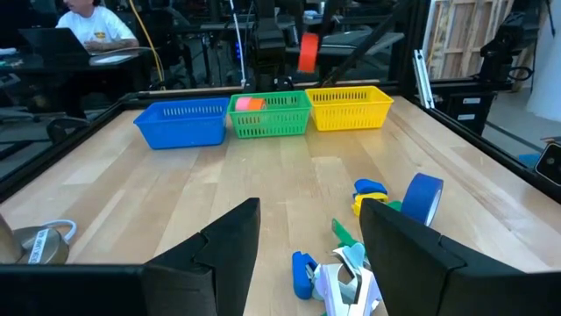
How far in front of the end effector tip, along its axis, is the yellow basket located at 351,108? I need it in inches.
About 16.7in

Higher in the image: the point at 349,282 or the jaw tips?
The jaw tips

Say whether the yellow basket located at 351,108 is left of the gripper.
No

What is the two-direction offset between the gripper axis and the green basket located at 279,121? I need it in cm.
1.8cm left, then 5.2cm down

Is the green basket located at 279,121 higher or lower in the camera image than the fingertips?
Higher

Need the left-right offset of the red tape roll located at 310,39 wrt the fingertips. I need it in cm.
3.2cm right

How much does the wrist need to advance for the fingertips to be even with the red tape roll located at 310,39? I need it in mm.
About 389mm

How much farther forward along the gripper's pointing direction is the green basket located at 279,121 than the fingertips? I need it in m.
About 0.404m

